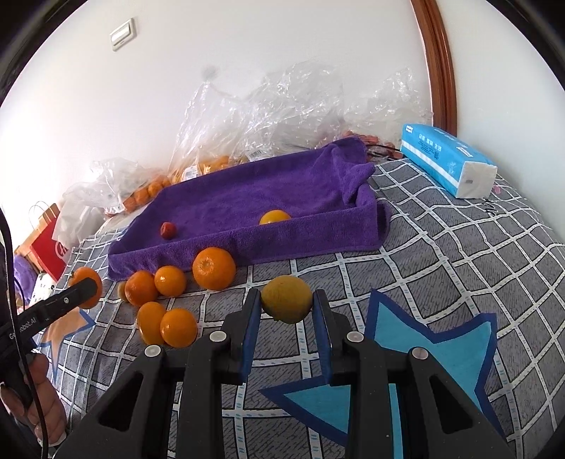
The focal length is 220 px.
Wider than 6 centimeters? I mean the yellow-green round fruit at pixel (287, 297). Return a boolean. false
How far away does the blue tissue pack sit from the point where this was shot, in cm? 18.6
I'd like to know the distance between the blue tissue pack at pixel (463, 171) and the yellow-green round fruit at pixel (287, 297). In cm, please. 25.2
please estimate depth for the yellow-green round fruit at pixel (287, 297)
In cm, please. 10.2
